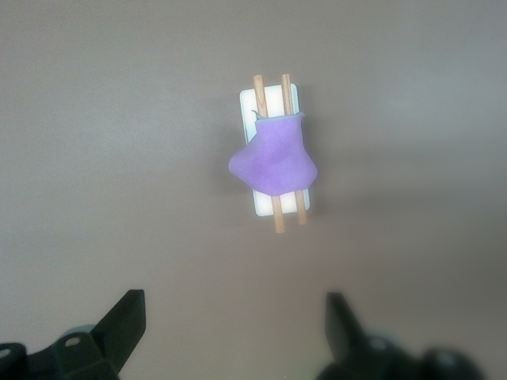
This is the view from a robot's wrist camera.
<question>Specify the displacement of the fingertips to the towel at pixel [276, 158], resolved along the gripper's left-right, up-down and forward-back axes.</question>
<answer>right: 4.0 centimeters, up: 8.9 centimeters and forward: 30.1 centimeters</answer>
